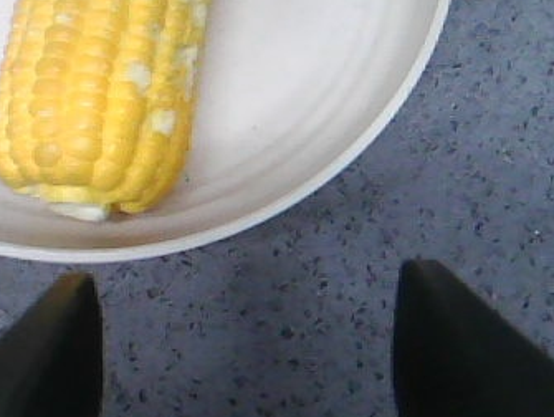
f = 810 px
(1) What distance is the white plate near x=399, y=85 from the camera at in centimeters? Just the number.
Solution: 21
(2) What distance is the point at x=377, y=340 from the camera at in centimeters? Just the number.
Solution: 22
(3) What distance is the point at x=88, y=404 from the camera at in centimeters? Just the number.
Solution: 11
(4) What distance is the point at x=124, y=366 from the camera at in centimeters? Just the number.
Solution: 21
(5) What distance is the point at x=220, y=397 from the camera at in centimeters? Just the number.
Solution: 21
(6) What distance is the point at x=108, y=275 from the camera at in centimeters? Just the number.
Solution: 22
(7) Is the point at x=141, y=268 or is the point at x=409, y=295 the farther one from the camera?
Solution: point at x=141, y=268
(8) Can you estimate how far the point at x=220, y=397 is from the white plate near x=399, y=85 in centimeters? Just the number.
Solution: 9
